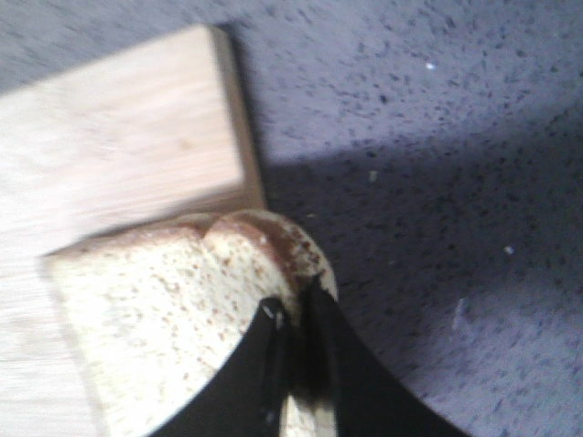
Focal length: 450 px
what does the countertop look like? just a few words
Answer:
dark with light speckles
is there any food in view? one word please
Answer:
yes
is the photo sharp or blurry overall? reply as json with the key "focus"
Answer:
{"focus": "blurry"}
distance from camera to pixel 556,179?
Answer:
Around 159 millimeters.
